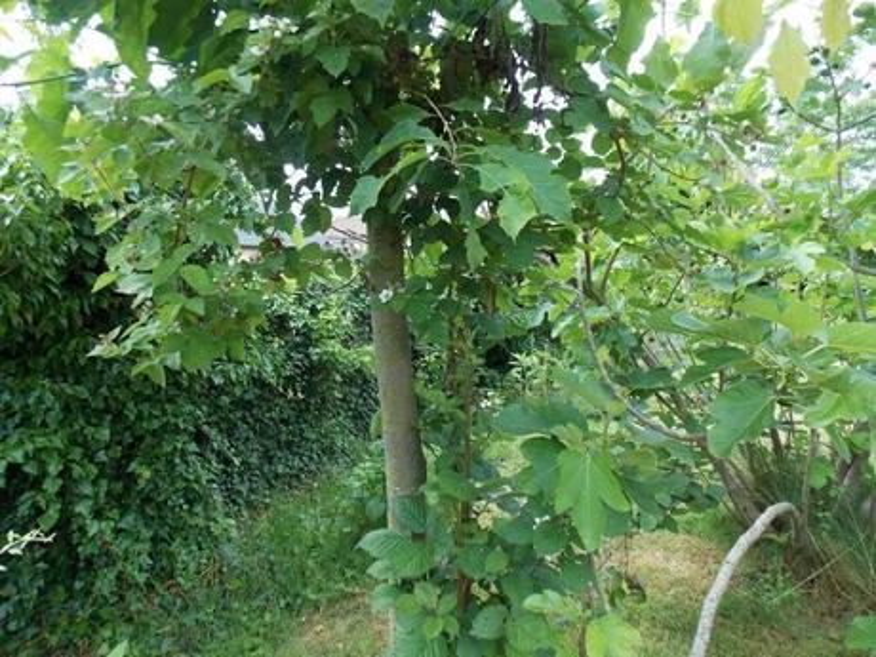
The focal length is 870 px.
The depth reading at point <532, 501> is 2.3 metres.
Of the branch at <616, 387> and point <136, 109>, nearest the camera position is point <136, 109>.
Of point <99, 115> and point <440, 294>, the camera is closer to point <99, 115>.
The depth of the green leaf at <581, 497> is 2.0 metres.
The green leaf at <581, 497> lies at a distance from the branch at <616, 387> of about 0.7 metres.
